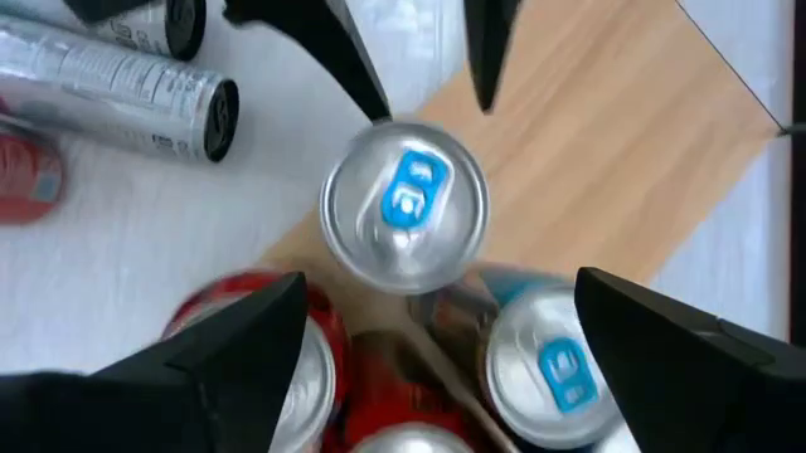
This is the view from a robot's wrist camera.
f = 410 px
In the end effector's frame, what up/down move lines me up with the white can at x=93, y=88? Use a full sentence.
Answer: The up/down offset of the white can at x=93, y=88 from the tool axis, in gripper coordinates, is 1.9 in up.
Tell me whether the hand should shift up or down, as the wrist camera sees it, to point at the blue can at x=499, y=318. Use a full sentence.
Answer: In the gripper's camera frame, the direction toward the blue can at x=499, y=318 is down.
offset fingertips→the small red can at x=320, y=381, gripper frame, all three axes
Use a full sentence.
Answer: The arm brings its fingertips to the small red can at x=320, y=381 by translating the gripper 1.5 in to the left, 1.5 in down and 0.4 in forward.
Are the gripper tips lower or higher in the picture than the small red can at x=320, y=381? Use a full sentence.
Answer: The gripper tips are higher in the picture.
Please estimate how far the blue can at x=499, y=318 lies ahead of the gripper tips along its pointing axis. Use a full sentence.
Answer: Along the tool axis, the blue can at x=499, y=318 sits beyond the tool tip by 0.6 in.
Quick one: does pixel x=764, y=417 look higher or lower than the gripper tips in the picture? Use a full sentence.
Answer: Pixel x=764, y=417 is lower in the picture.
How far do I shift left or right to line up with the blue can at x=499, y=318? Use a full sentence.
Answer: I need to move sideways to line up with the blue can at x=499, y=318, and the move is 0.8 in to the right.
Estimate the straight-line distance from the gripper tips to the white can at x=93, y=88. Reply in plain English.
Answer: Straight-line range from the fingertips to the white can at x=93, y=88: 9.0 in.
